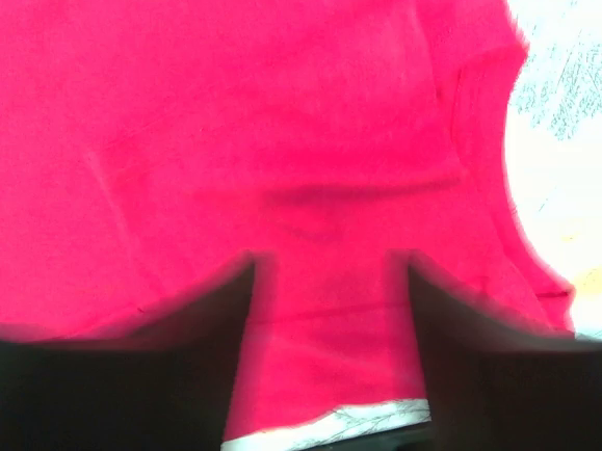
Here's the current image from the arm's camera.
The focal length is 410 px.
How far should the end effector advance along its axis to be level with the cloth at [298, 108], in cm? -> The forward distance from the fingertips along the approach axis to the cloth is 9.5 centimetres.
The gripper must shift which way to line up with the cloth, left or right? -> With respect to the fingers, the cloth is located on the left.
